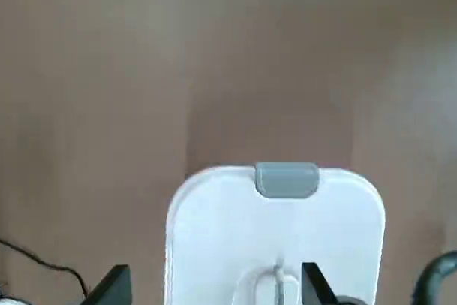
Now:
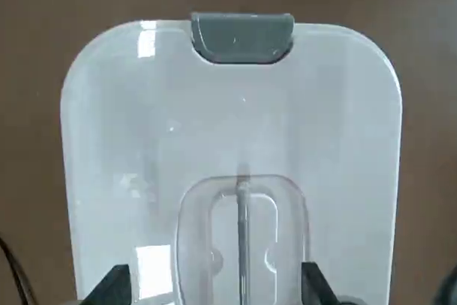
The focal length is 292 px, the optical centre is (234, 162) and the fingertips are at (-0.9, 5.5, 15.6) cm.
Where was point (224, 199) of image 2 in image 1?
[266, 279]
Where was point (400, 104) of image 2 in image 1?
[383, 223]
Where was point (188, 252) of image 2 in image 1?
out of view
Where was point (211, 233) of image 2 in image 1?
[255, 300]
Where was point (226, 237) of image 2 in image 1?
[265, 303]
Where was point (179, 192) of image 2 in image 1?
[238, 275]
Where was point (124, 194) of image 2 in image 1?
[204, 277]
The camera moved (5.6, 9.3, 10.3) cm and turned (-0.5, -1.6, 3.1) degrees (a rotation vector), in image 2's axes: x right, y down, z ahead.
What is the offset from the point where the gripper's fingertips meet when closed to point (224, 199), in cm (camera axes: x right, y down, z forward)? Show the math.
Same point in image 1: (266, 279)
Lens distortion: small
Without the rotation = (266, 279) rotated by (0.5, 1.6, -3.1) degrees = (280, 274)
Shift in y = 274 - 199 = 75 px
Pixels from centre = 274 - 162 = 112 px
Depth = (focal length * move down - pixels from centre * move ahead) / shift = (292 * 9.3 - 112 * 10.3) / 75 = (2715.6 - 1153.6) / 75 = 1562 / 75 = 20.8 cm
Right of the camera = (x - centre x) * depth / focal length = (224 - 234) * 20.8 / 292 = -0.7 cm
Down from the camera = (y - centre y) * depth / focal length = (199 - 162) * 20.8 / 292 = 2.6 cm
From the fingertips = (right, down, depth) - fingertips = (-0.7, 2.6, 20.8) - (-0.9, 5.5, 15.6) = (0.2, -2.9, 5.2) cm
Would the fingertips close on that exact spot? no
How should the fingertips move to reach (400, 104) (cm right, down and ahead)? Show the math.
Same point in image 1: (383, 223)
Lens distortion: small
Without the rotation = (383, 223) rotated by (0.5, 1.6, -3.1) degrees = (396, 213)
Shift in y = 213 - 104 = 109 px
Pixels from centre = 213 - 162 = 51 px
Depth = (focal length * move down - pixels from centre * move ahead) / shift = (292 * 9.3 - 51 * 10.3) / 109 = (2715.6 - 525.3) / 109 = 2190.3 / 109 = 20.1 cm
Right of the camera = (x - centre x) * depth / focal length = (400 - 234) * 20.1 / 292 = 11.4 cm
Down from the camera = (y - centre y) * depth / focal length = (104 - 162) * 20.1 / 292 = -4.0 cm
From the fingertips = (right, down, depth) - fingertips = (11.4, -4.0, 20.1) - (-0.9, 5.5, 15.6) = (12.3, -9.5, 4.5) cm
Would the fingertips close on that exact spot? no
